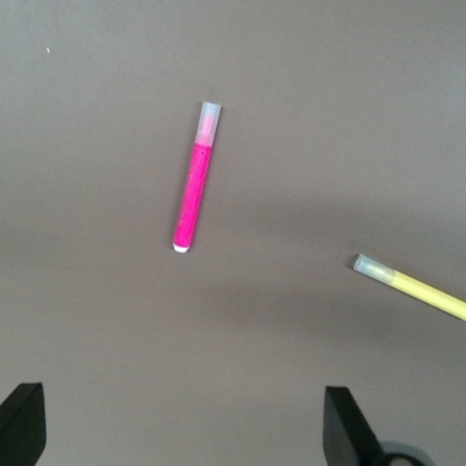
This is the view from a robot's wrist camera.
What's the horizontal offset of the yellow pen near (363, 265) from the tool tip in this view?
(a) left 14.4 cm
(b) right 14.4 cm
b
What's the horizontal offset of the magenta pen near (209, 119) from the tool tip in this view?
Right 0.3 cm
Would the magenta pen near (209, 119) remain out ahead of the end effector after it moves 40 cm forward?
(a) No
(b) Yes
a
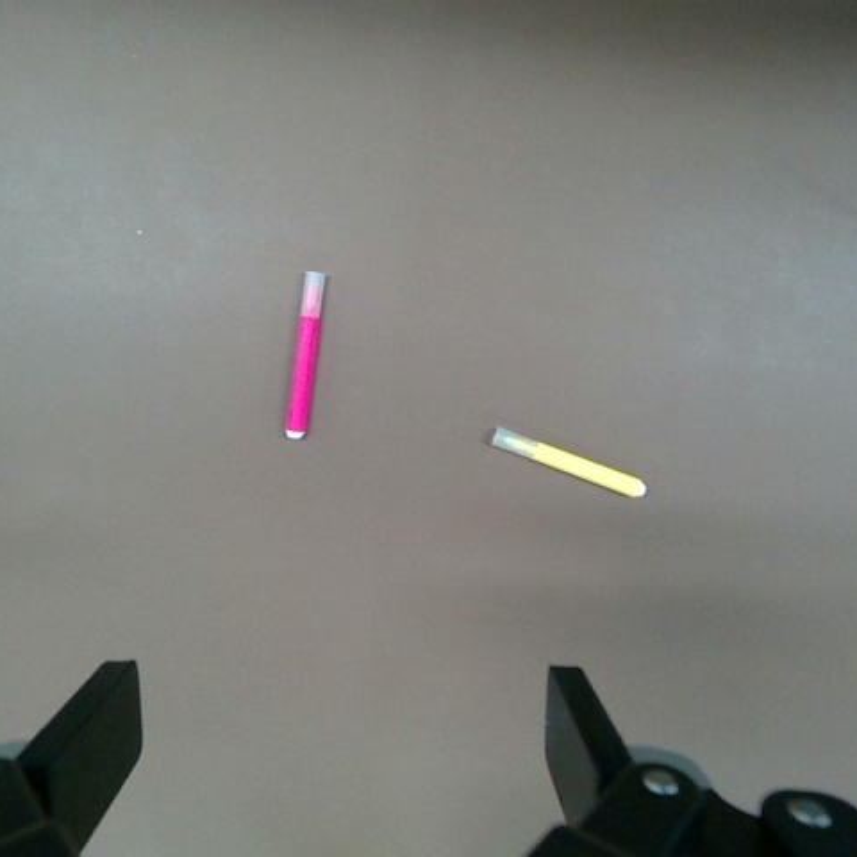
What's the horizontal offset of the yellow pen near (509, 441) from the tool tip in this view?
(a) right 10.6 cm
(b) left 10.6 cm
a
What's the horizontal offset of the magenta pen near (315, 281) from the tool tip in this view?
(a) right 5.0 cm
(b) left 5.0 cm
b
Would the yellow pen near (509, 441) remain out ahead of the end effector after it moves 80 cm forward?
(a) Yes
(b) No
b
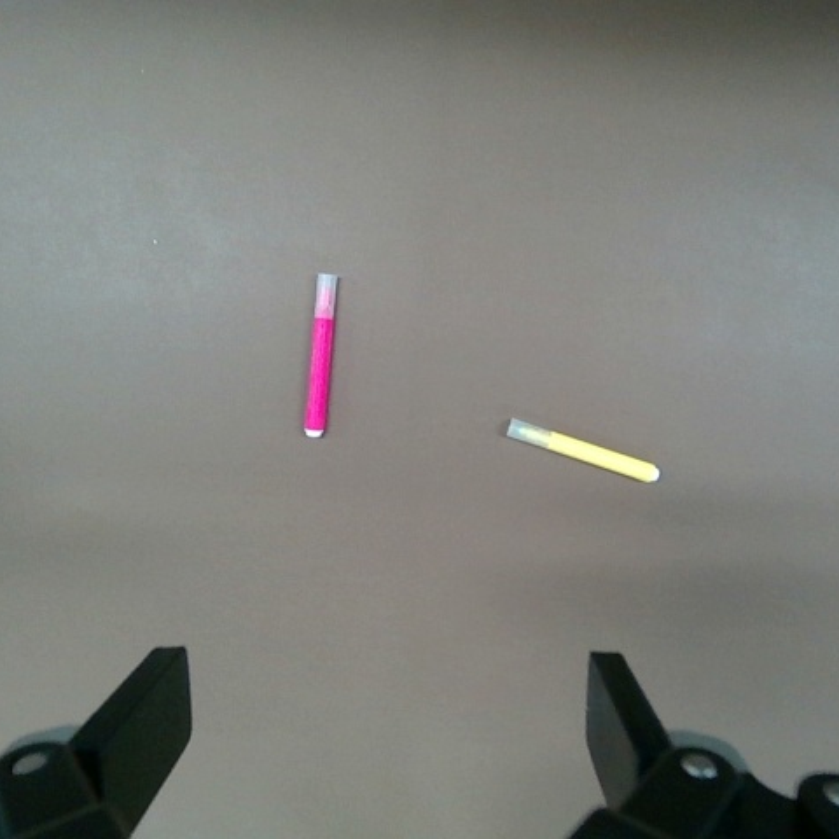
What's the horizontal offset of the magenta pen near (325, 280) from the tool tip in this view?
(a) left 7.9 cm
(b) right 7.9 cm
a
What's the horizontal offset of the yellow pen near (525, 432) from the tool tip in this view?
(a) left 8.5 cm
(b) right 8.5 cm
b
Would the yellow pen near (525, 432) remain out ahead of the end effector after it moves 20 cm forward?
(a) No
(b) Yes
b
